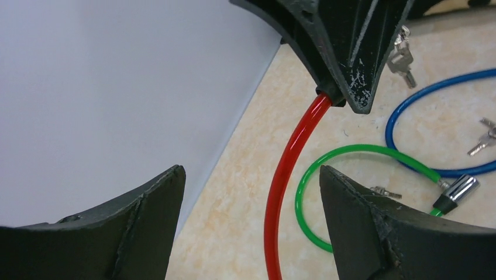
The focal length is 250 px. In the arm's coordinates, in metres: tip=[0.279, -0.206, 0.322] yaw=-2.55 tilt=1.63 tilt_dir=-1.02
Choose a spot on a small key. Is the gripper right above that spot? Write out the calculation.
Small key: pixel (484, 140)
Spot straight below the gripper: below the image
Gap right in the image ≈ 0.167 m
Gap up in the image ≈ 0.154 m
Image right, in the arm's axes = (cos(yaw), sin(yaw)) = (cos(-2.55), sin(-2.55)) = (-0.830, -0.558)
Image up, in the arm's axes = (-sin(yaw), cos(yaw)) = (0.558, -0.830)
Move = gap right × image right + gap up × image up = 0.167 × (-0.830, -0.558) + 0.154 × (0.558, -0.830) = (-0.053, -0.221) m
Goal = tip + move = (0.279, -0.206) + (-0.053, -0.221) = (0.226, -0.427) m
Length of the move = √((-0.053)² + (-0.221)²) = 0.227 m
Lined up (within 0.02 m)? 0.227 ≥ 0.02, so no
